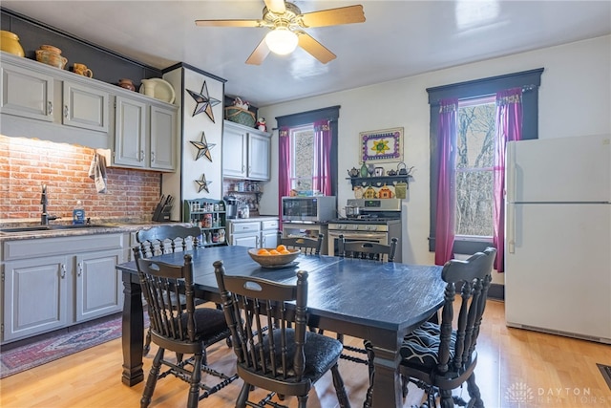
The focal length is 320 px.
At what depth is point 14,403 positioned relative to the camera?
73.6 inches

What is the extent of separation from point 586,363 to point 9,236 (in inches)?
172

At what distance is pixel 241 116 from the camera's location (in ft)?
16.5

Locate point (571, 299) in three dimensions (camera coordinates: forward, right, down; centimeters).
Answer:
(276, 229, 82)

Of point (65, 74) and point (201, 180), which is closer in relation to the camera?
point (65, 74)

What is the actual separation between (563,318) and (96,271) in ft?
13.7

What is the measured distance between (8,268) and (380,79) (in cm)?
444

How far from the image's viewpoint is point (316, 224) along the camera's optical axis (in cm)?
450

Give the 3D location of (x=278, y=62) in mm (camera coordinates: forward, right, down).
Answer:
(3891, -329, -1710)

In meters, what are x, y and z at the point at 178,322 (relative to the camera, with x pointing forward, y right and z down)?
(1.71, -0.68, 0.63)

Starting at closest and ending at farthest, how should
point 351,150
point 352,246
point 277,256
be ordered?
point 277,256 < point 352,246 < point 351,150

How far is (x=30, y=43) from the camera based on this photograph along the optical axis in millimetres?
2961

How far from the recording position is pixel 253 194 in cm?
574

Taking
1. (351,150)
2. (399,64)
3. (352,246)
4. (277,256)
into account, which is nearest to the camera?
(277,256)

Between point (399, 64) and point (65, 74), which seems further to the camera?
point (399, 64)

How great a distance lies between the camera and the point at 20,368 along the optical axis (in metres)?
2.24

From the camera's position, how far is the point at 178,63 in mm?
3951

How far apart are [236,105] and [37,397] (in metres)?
4.12

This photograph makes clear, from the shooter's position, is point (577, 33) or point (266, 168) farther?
point (266, 168)

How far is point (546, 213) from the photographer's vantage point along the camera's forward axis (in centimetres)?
284

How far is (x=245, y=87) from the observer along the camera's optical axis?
480 centimetres

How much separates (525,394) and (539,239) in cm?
145

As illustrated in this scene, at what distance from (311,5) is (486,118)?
8.52 ft
